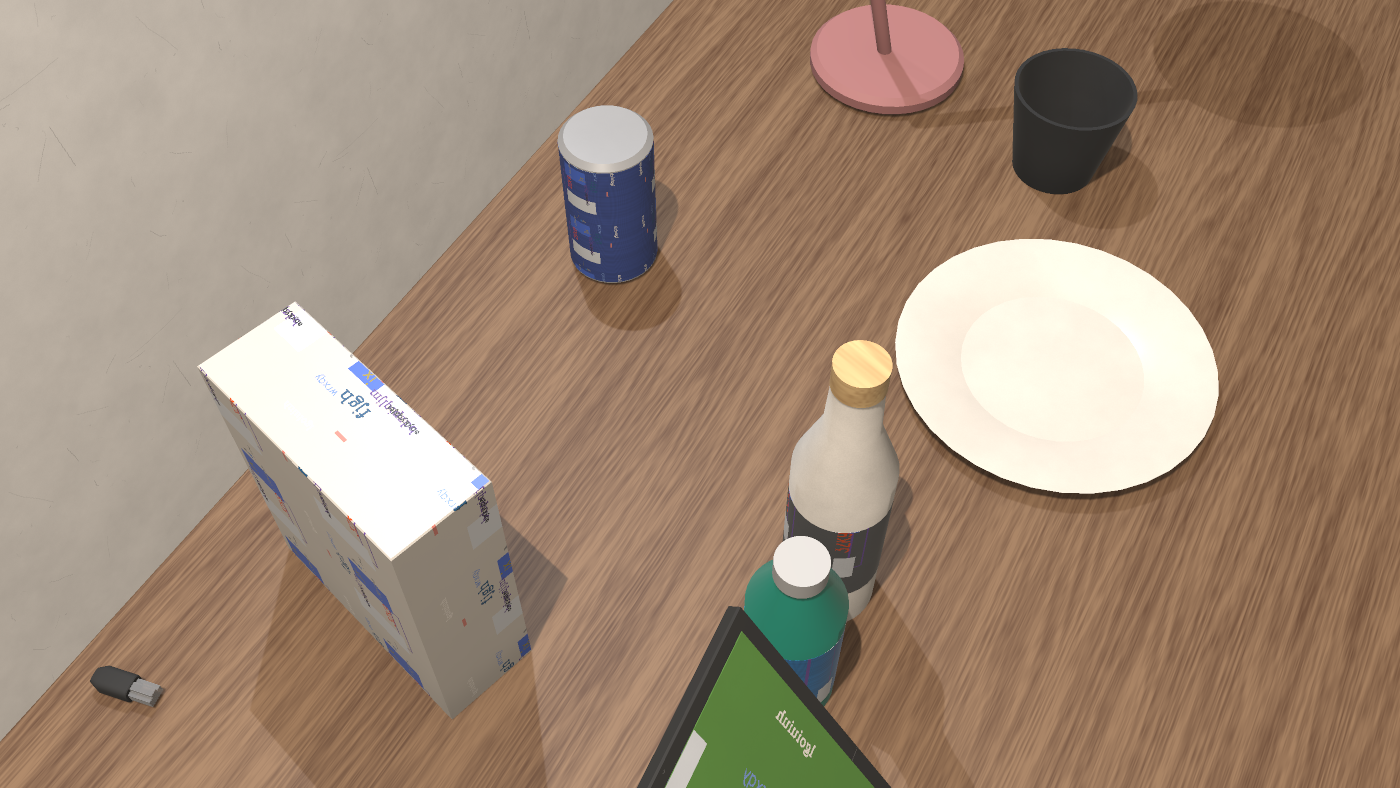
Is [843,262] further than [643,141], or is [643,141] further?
[843,262]

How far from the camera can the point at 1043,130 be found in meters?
0.99

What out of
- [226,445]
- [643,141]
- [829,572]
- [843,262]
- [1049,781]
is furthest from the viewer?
[226,445]

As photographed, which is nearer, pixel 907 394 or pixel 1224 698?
pixel 1224 698

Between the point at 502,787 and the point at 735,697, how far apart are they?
0.20 meters

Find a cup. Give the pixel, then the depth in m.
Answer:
(1068, 102), 1.058 m

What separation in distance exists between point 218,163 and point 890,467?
82.5 cm

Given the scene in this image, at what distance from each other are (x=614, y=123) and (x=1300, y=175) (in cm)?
55.7

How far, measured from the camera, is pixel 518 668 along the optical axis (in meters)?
0.81

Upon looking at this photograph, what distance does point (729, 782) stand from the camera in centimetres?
64.5

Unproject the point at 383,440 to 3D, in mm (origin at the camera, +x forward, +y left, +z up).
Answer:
(675, 161, -24)

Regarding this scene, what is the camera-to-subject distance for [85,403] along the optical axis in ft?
4.07

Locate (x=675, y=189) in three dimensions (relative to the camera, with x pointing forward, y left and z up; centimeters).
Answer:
(105.2, 1.9, 16.2)

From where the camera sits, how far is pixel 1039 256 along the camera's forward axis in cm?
99.4

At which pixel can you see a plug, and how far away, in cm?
(125, 685), 79.3 cm

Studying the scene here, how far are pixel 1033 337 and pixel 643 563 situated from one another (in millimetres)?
332

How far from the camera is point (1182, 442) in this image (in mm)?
896

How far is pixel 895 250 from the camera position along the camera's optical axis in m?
1.01

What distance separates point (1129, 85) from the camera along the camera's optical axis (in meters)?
1.01
